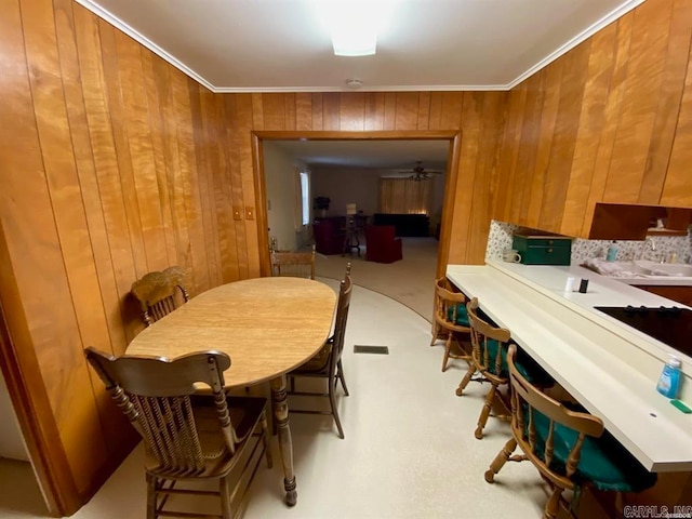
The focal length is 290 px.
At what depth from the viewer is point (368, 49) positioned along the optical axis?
1.62m

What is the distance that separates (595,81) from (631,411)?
5.03ft

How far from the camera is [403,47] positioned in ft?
5.76

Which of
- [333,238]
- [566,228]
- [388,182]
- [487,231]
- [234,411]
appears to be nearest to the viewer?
[234,411]

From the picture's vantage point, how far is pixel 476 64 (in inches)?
77.9

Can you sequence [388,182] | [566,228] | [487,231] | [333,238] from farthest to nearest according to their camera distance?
[388,182] > [333,238] > [487,231] > [566,228]

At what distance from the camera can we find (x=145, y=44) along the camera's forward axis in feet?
5.72

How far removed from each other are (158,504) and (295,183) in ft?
19.6

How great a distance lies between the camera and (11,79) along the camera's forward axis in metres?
1.08

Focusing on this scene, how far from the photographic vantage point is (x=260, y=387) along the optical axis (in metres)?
2.23

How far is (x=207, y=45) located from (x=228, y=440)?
2.12 metres

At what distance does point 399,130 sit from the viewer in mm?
2498

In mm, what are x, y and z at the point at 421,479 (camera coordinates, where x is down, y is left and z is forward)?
(1127, -385, 1494)

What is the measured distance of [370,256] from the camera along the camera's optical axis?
6172 millimetres

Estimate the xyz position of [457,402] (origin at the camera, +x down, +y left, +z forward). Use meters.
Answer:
(1.01, -0.79, 2.05)

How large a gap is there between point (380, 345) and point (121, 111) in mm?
2553

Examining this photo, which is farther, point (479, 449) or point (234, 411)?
point (479, 449)

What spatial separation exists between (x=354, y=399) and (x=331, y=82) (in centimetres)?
242

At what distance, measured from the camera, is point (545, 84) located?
1883 mm

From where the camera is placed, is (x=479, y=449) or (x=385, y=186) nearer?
(x=479, y=449)

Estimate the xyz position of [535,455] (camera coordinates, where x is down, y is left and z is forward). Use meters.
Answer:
(0.79, -0.76, 1.17)

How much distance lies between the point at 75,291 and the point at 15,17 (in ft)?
3.55
